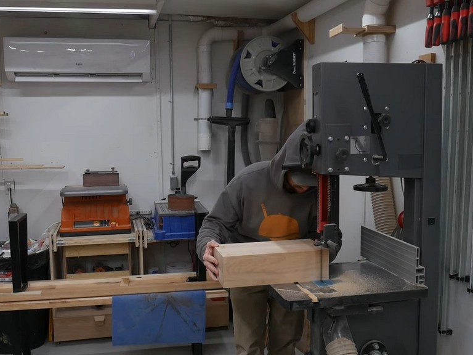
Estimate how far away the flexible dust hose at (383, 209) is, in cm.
246.5
